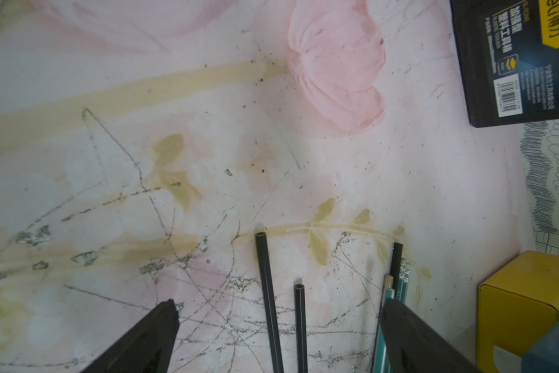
Prompt: Is the yellow lowest drawer seen at <525, 295> rightward of where the gripper currently is? (Y/N)
Response: Y

Prompt: How much approach distance remains between the fingertips and the yellow lowest drawer seen at <525, 295> (centimeters)? Round it. Digits only.
Response: 13

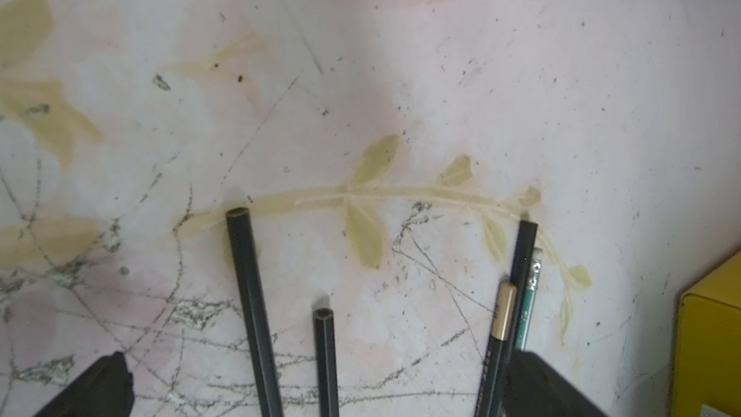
Prompt: How much approach distance remains between the fingertips and the plain black pencil seen at <323, 315> (centimeters)? Round it. Digits only.
Response: 4

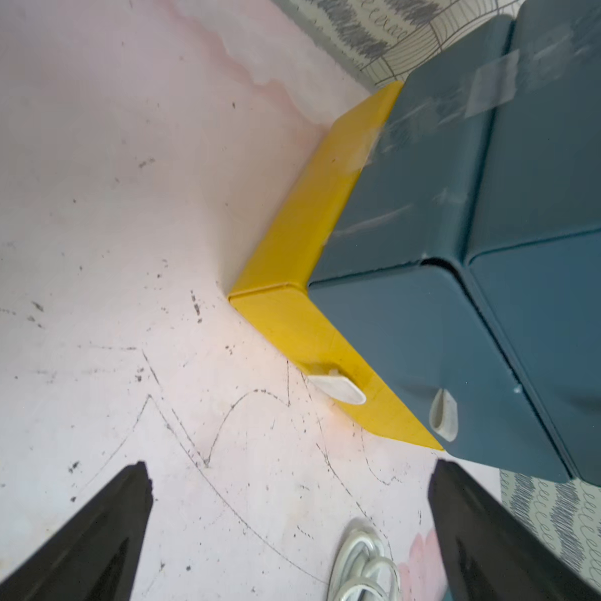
Prompt: How much approach distance remains between the fingertips and the yellow lowest drawer seen at <269, 295> (centimeters)? Round it. Digits only.
Response: 11

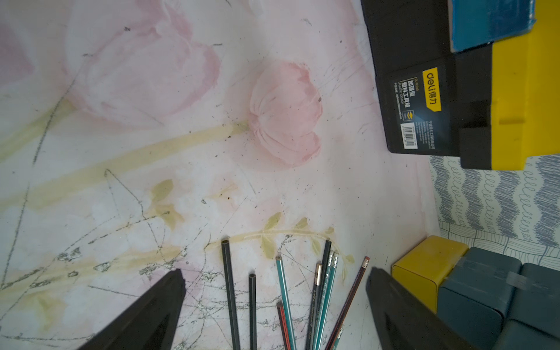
Prompt: How much approach distance remains between the fingertips and the teal pencil seen at <278, 258> (centimeters)? Round it. Digits only.
Response: 10

